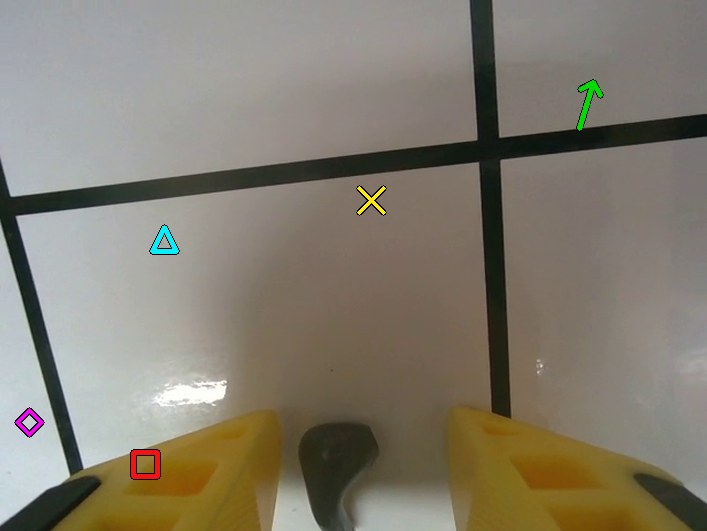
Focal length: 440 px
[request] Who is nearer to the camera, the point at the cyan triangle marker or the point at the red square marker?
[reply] the point at the red square marker
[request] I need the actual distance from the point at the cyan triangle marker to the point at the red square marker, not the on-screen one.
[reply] 1.7in
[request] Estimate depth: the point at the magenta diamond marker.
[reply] 4.0in
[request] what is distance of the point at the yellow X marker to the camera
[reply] 3.3in
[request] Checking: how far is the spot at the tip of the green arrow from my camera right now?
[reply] 3.1in
